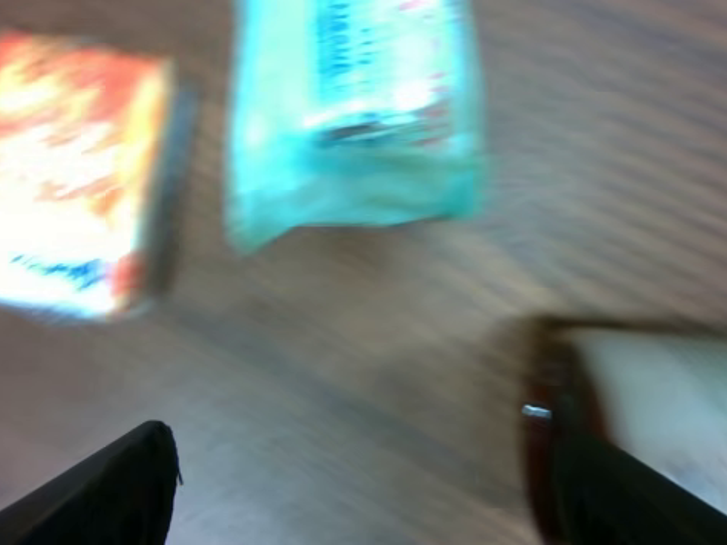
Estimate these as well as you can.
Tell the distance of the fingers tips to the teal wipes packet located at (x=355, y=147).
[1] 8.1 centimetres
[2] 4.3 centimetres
1
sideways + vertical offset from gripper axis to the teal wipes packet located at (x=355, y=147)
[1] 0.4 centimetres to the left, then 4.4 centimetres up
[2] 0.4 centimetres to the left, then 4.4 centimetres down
1
